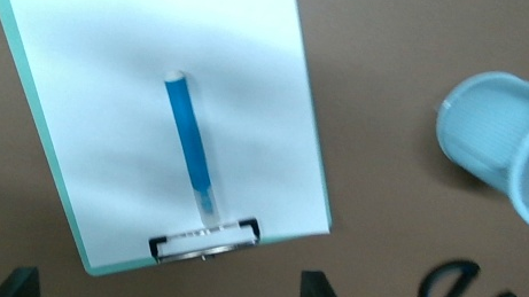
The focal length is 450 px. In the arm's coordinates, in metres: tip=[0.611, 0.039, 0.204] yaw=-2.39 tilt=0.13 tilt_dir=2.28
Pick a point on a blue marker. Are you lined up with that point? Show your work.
Blue marker: pixel (176, 84)
Where the gripper would land: (188, 136)
Error right in the image ≈ -0.009 m
Error up in the image ≈ 0.042 m
Image right, in the arm's axes = (cos(yaw), sin(yaw)) = (cos(-2.39), sin(-2.39)) = (-0.731, -0.683)
Image up, in the arm's axes = (-sin(yaw), cos(yaw)) = (0.683, -0.731)
Move = error right · image right + error up · image up = -0.009 · (-0.731, -0.683) + 0.042 · (0.683, -0.731) = (0.035, -0.025) m
Target = tip + move = (0.611, 0.039) + (0.035, -0.025) = (0.646, 0.014) m
Distance to move = √(0.035² + (-0.025)²) = 0.043 m
Lined up (within 0.02 m)? 0.043 ≥ 0.02, so no
